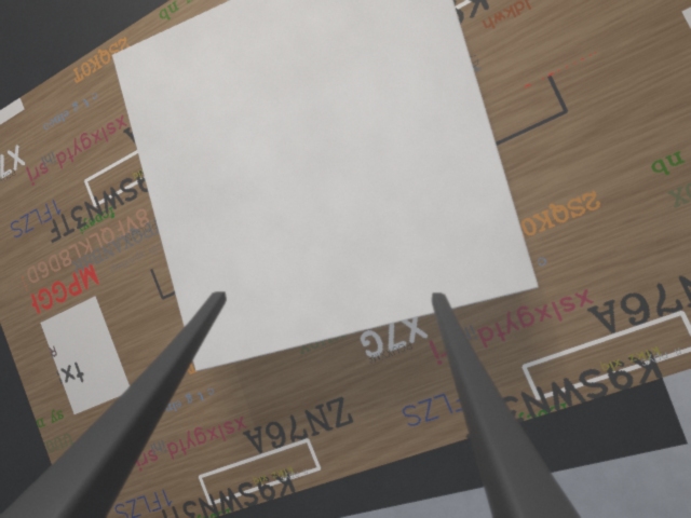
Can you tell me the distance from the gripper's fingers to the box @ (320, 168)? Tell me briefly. 0.123 metres away.
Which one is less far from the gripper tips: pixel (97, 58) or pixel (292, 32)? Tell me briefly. The answer is pixel (292, 32).
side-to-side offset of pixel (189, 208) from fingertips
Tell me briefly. It's 0.109 metres left.
